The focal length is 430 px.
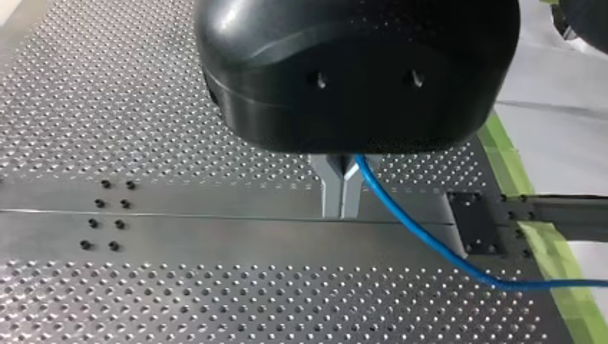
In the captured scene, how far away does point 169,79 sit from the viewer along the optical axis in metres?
0.70

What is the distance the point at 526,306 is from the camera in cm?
50.5

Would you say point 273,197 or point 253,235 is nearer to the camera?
point 253,235

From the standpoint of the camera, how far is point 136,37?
76.1cm

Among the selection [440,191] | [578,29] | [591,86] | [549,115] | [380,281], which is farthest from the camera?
[578,29]

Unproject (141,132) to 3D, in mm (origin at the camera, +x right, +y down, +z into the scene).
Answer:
(-237, -75, 618)

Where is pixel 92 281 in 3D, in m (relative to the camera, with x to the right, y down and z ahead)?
(-0.231, 0.103, 0.467)

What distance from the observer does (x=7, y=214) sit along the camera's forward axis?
1.672 ft

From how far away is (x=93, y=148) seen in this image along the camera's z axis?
1.933ft

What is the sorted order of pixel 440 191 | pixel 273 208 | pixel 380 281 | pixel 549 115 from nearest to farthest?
pixel 380 281 < pixel 273 208 < pixel 440 191 < pixel 549 115

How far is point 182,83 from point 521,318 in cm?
57.7

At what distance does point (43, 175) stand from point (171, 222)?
0.18 meters

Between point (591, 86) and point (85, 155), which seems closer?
point (85, 155)

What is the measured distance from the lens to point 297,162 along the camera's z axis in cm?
61.2

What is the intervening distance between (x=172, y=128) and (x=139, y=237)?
187mm

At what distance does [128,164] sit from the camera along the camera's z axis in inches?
22.75

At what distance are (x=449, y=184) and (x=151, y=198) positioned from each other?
402 millimetres

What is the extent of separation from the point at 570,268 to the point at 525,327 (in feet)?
0.36

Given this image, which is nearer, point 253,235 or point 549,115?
point 253,235

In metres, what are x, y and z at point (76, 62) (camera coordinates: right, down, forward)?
(-0.372, -0.198, 0.701)

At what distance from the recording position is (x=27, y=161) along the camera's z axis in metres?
0.56

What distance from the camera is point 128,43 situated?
0.75 meters

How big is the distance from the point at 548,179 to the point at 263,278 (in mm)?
446
